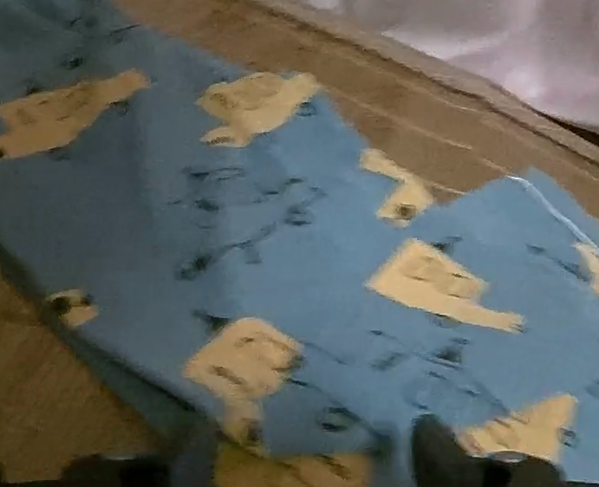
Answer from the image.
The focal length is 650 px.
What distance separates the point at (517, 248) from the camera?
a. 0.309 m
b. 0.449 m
a
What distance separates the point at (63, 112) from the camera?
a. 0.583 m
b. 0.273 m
b
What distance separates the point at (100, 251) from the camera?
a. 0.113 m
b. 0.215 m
b
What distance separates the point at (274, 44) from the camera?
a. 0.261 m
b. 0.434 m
b
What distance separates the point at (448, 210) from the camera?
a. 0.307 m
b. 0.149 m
a
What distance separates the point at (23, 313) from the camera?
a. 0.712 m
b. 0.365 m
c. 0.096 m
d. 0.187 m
d
